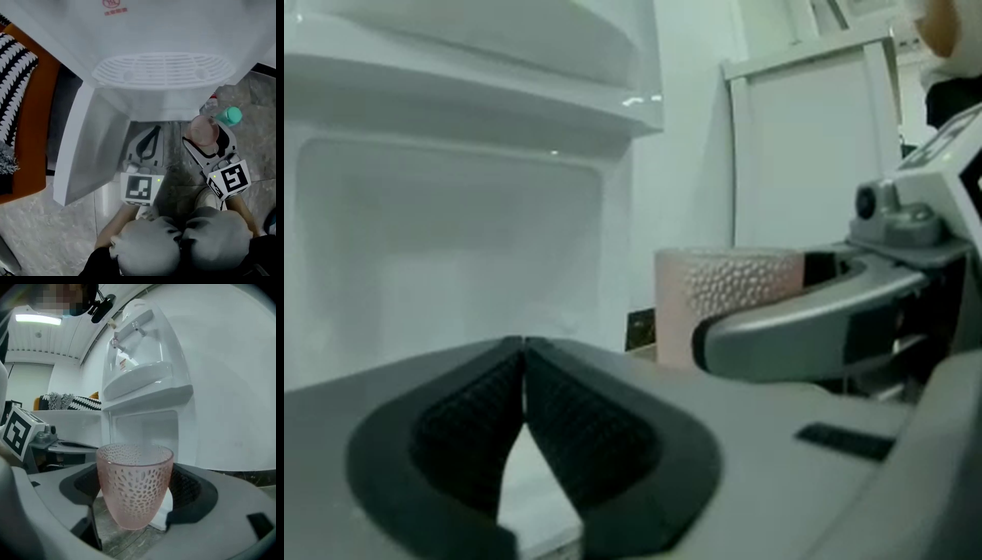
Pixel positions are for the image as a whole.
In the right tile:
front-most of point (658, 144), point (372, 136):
point (372, 136)
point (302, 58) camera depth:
0.056 meters
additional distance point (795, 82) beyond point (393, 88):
0.655 meters
